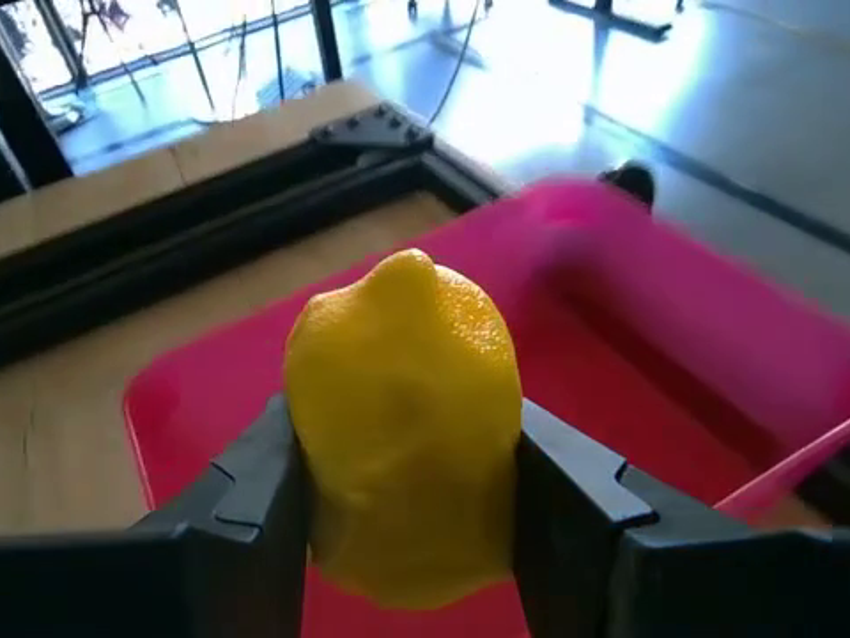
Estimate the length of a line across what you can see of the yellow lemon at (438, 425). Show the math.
Physical size ≈ 3.3 cm
Opposite edges: (303, 447), (518, 413)
Apparent size = √((518 - 303)² + (447 - 413)²) = 218 px
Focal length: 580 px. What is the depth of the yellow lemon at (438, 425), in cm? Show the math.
Depth = focal length × physical size / apparent size = 580 × 3.3 / 218 = 8.8 cm
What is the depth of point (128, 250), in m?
0.324
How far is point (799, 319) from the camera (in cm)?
15.9
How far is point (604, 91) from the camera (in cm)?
217.1
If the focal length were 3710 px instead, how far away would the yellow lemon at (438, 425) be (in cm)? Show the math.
Depth = focal length × physical size / apparent size = 3710 × 3.3 / 218 = 56.2 cm
